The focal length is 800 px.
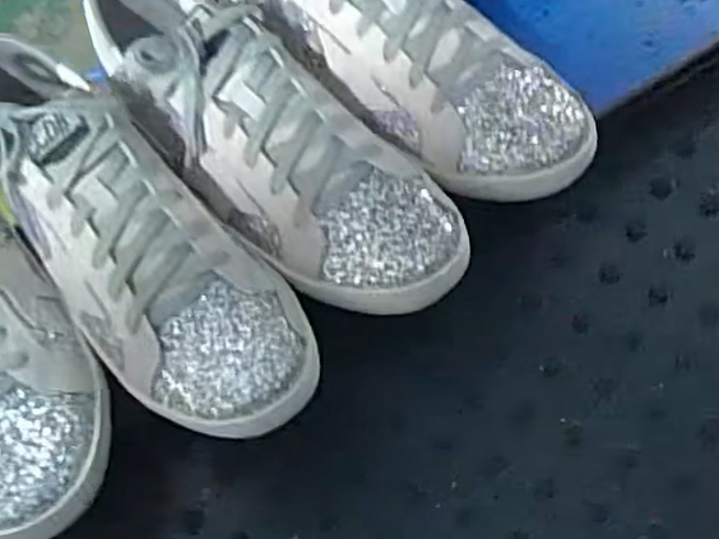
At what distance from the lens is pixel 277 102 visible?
1.293 ft

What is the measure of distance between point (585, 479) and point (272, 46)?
0.26 meters

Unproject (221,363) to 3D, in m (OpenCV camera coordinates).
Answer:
(-0.061, 0.042, 0.348)

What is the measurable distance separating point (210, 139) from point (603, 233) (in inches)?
8.81

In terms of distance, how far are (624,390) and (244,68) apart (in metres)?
0.25

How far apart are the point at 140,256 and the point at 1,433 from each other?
0.10 metres

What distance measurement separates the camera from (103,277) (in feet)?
1.19

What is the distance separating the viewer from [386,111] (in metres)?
0.42

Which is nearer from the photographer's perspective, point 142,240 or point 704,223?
point 142,240

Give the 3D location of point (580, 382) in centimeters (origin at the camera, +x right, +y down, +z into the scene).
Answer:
(11.8, 6.1, 41.8)

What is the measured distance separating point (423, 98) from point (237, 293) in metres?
0.14

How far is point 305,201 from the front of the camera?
1.263ft

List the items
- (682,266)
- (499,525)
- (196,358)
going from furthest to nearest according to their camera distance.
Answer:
(682,266), (499,525), (196,358)

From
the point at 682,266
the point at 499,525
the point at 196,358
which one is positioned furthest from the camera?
the point at 682,266

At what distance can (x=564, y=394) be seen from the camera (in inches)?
16.31

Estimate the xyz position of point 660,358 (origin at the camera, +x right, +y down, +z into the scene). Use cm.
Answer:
(16.1, 4.8, 42.0)

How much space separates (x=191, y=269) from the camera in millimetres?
362

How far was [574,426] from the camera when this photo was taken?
40.6 cm

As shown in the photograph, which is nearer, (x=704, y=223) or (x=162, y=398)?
(x=162, y=398)

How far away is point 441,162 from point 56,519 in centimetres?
24.5

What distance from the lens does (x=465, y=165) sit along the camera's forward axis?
1.333 feet

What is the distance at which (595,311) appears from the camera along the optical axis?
1.435 feet

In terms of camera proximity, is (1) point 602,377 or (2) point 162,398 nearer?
(2) point 162,398
